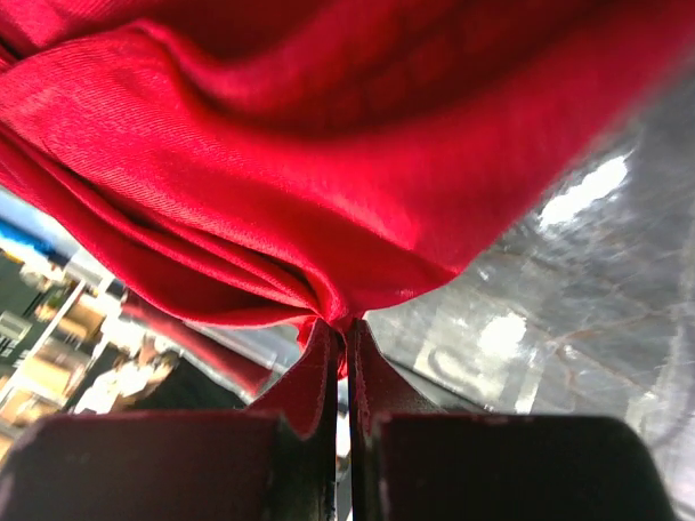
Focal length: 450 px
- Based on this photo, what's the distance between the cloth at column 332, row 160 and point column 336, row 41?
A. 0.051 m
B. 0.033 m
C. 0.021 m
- C.
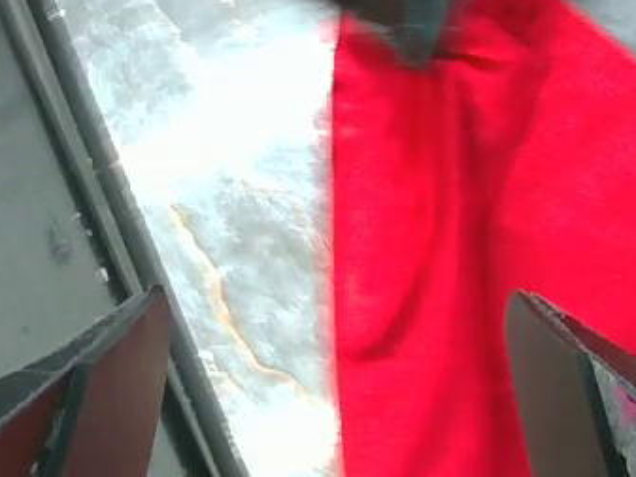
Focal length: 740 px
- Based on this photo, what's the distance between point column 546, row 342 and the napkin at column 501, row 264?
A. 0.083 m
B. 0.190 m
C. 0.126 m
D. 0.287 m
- C.
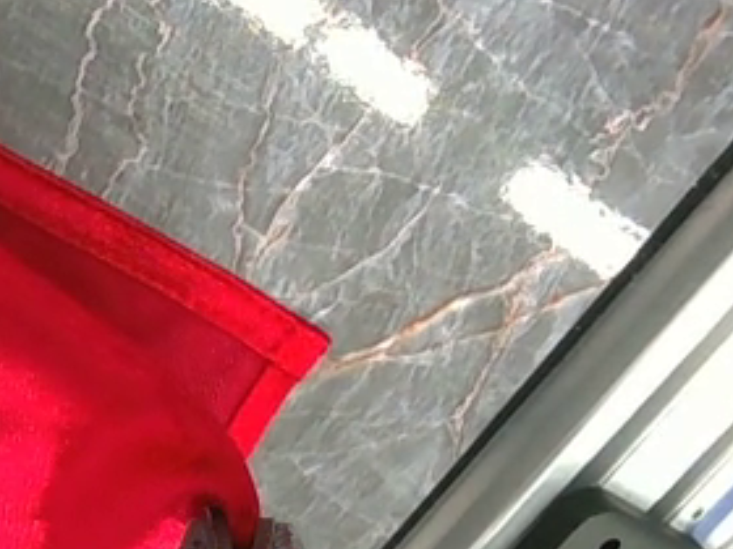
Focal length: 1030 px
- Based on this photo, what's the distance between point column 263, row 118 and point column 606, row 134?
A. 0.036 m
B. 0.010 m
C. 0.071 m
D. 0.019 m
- C.
